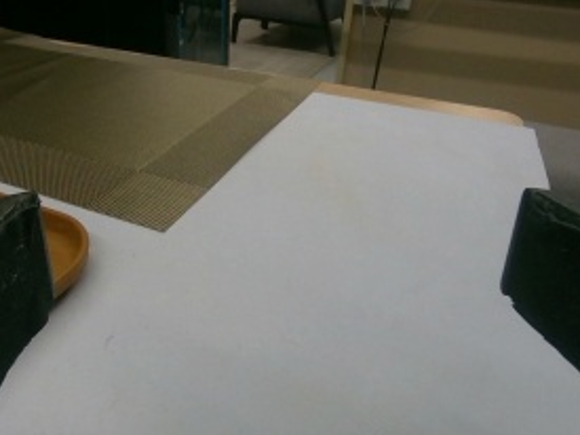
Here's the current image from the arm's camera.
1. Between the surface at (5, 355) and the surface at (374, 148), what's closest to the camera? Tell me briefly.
The closer one is the surface at (5, 355).
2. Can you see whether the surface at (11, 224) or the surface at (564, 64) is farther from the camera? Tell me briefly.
The surface at (564, 64) is the farther one.
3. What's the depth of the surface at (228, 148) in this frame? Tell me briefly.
Depth: 32.8 centimetres.
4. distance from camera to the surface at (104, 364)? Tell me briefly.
Looks like 16.4 centimetres.
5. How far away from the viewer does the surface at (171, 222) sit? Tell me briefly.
Approximately 24.4 centimetres.
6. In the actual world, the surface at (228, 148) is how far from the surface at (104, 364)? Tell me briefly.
It comes to 19.5 centimetres.
